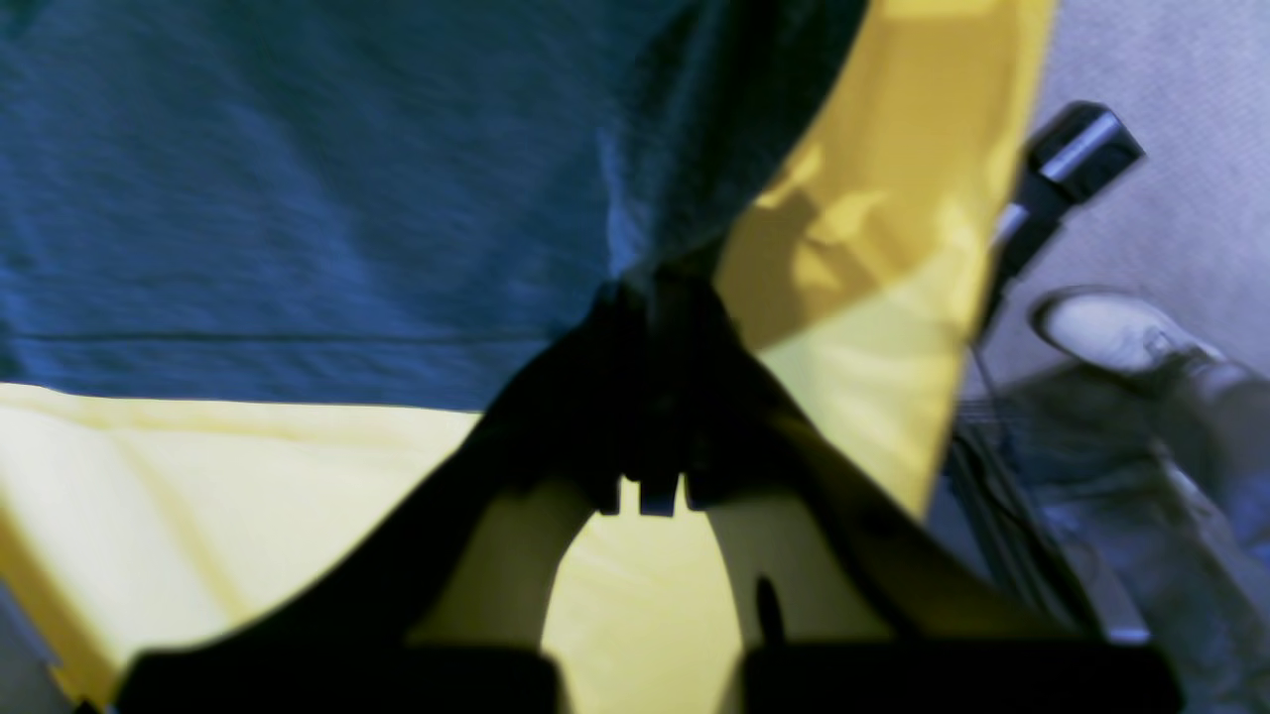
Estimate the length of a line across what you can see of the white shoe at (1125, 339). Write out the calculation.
True size ≈ 12.5 cm
Opposite edges: (1113, 372), (1141, 298)
Apparent size = √((1141 − 1113)² + (372 − 298)²) = 79 px
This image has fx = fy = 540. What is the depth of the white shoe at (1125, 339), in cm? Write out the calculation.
Depth = focal length × true size / apparent size = 540 × 12.5 / 79 = 85.4 cm
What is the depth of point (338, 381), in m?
0.215
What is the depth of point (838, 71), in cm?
12.7
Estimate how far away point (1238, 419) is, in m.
0.709
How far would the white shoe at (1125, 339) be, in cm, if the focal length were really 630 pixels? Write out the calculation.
Depth = focal length × true size / apparent size = 630 × 12.5 / 79 = 99.7 cm
